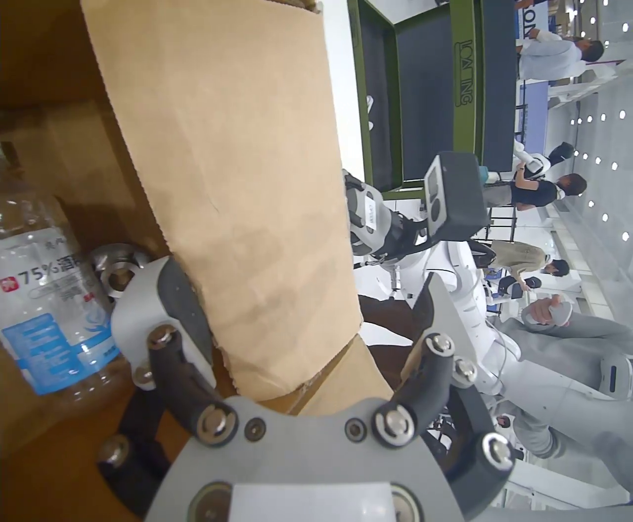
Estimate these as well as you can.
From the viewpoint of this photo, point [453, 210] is 6.6 inches away.
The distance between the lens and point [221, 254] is 4.7 inches.
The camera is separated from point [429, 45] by 34.2 inches.
